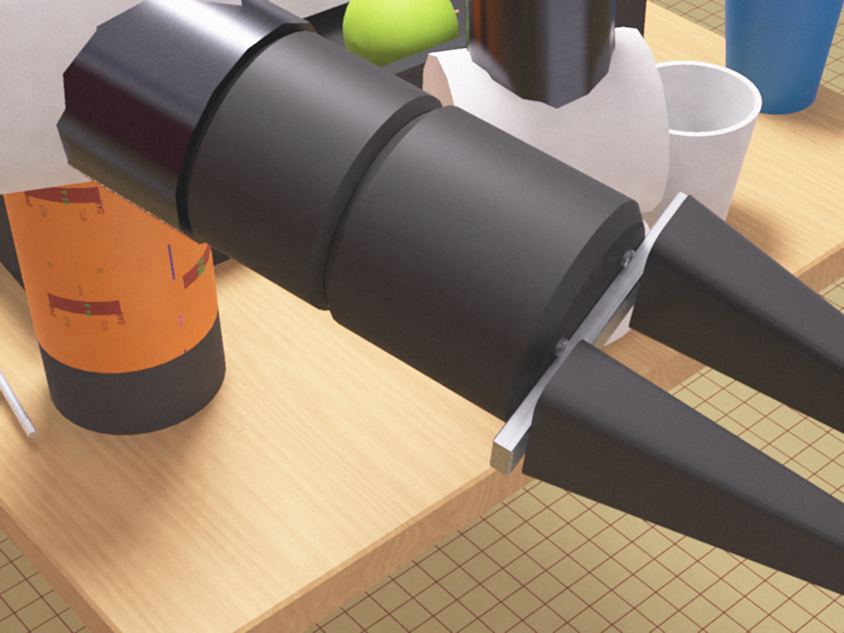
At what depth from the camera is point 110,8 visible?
0.421 metres

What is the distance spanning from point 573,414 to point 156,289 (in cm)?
36.3

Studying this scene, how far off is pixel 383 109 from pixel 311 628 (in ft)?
4.053

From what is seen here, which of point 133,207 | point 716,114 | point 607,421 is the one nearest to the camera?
point 607,421

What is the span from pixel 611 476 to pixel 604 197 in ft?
0.232

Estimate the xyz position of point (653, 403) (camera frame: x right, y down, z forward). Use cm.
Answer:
(5.6, 2.1, 37.7)

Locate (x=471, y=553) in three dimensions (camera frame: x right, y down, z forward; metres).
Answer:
(0.053, 0.250, 1.654)

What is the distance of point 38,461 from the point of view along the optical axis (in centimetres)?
73.6

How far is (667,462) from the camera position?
37.1cm

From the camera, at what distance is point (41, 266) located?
0.692m

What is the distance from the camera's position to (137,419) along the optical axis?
74.2 centimetres

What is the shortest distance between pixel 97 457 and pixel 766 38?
45.9 centimetres

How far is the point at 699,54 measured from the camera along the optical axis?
101.0 cm

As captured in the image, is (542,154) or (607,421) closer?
(607,421)

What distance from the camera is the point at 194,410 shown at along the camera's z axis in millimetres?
756

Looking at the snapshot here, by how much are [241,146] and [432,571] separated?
4.162 ft

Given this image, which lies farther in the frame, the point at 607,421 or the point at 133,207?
the point at 133,207

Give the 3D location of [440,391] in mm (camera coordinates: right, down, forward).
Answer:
(9, 37, 767)

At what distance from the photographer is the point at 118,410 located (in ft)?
2.420

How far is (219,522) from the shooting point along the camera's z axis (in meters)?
0.703

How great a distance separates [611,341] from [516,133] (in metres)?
0.130

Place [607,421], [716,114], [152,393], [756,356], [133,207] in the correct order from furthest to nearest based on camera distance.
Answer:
[716,114] > [152,393] > [133,207] > [756,356] > [607,421]
